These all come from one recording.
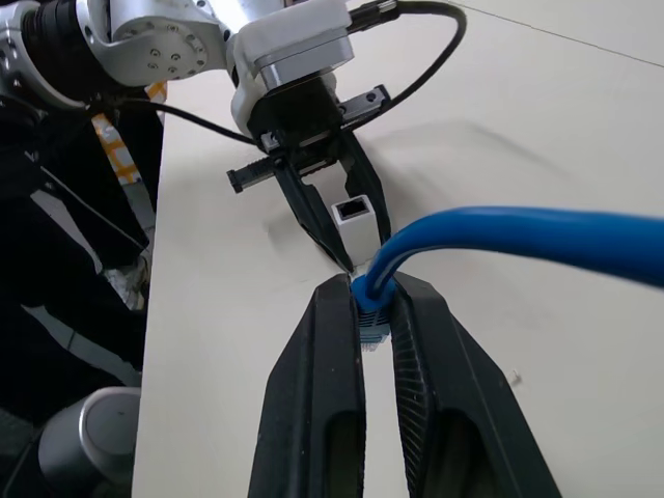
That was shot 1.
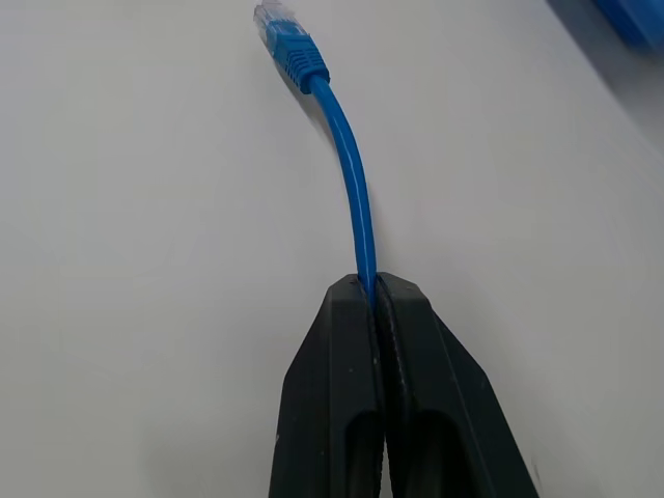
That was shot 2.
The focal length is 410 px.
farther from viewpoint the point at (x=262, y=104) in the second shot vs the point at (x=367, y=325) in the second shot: The point at (x=262, y=104) in the second shot
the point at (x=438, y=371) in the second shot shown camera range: 6.4 centimetres
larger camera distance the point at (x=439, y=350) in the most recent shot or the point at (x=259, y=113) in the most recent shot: The point at (x=259, y=113) in the most recent shot
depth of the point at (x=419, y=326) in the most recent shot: 7.1 centimetres
